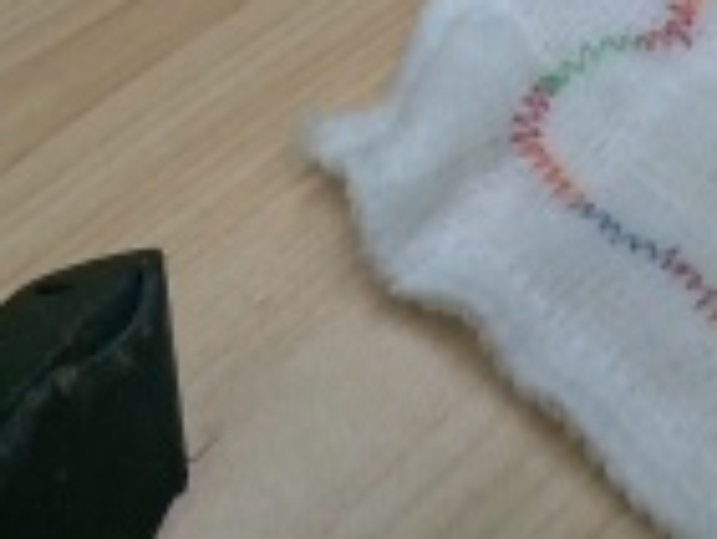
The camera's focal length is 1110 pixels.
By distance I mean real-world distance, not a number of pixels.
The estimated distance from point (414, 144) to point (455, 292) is 1 inch.
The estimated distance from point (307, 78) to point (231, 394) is 2 inches.
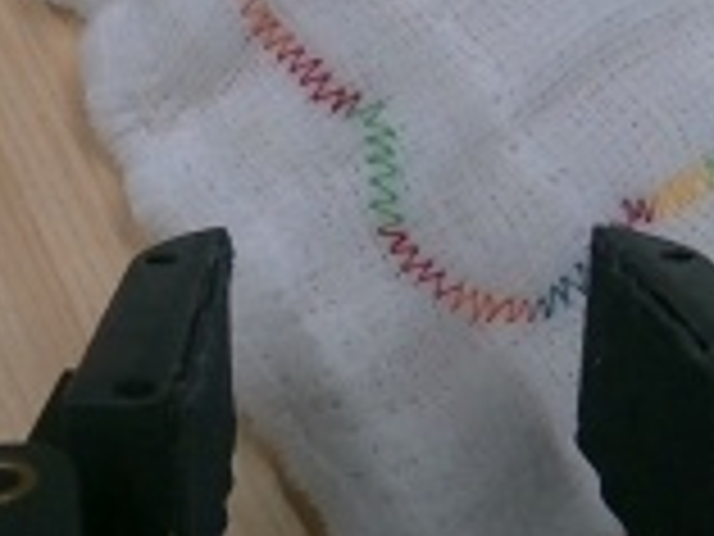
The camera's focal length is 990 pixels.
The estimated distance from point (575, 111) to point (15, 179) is 3 inches.
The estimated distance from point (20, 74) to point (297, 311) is 2 inches.
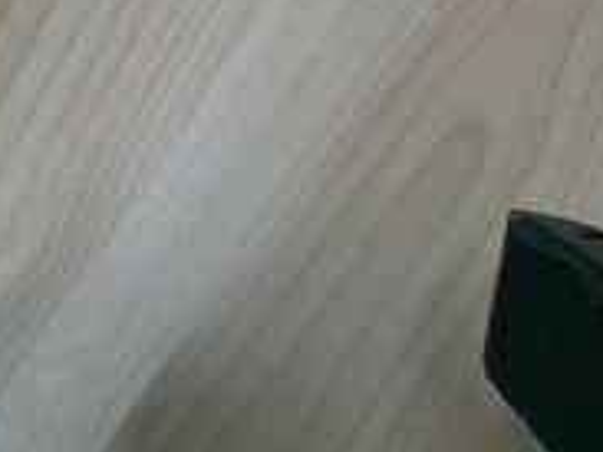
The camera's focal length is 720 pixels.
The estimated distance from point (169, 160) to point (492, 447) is 3 inches.
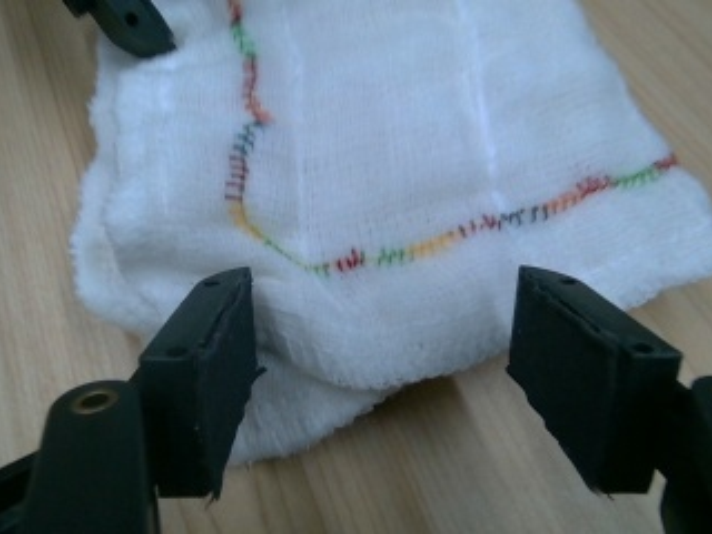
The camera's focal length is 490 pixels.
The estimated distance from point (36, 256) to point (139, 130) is 2 inches.
